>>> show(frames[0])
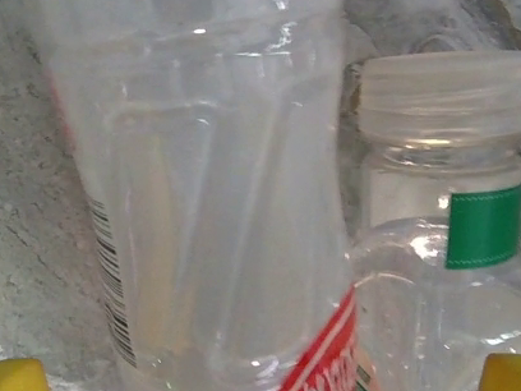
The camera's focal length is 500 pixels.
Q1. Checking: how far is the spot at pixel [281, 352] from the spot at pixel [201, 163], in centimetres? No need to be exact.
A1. 4 centimeters

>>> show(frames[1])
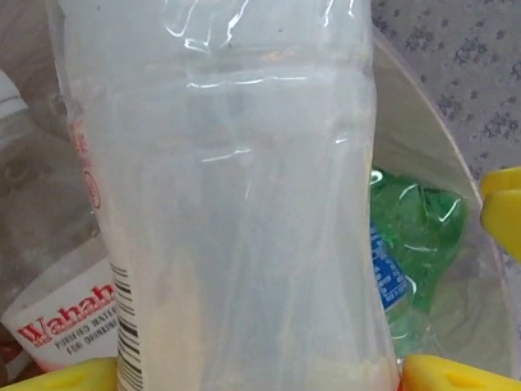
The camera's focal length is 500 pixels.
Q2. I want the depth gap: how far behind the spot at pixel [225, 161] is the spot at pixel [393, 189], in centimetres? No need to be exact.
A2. 16 centimeters

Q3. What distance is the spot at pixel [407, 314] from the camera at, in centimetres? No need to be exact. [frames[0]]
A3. 12 centimeters

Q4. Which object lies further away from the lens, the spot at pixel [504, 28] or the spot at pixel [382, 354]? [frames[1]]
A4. The spot at pixel [504, 28]

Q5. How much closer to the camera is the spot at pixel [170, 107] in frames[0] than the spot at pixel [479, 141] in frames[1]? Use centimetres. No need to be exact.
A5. 66 centimeters

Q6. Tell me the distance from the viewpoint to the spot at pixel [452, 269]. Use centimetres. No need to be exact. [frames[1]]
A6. 25 centimeters

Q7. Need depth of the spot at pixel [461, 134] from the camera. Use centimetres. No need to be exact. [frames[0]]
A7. 11 centimeters

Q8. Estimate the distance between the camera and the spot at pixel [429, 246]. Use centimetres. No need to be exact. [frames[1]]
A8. 22 centimeters

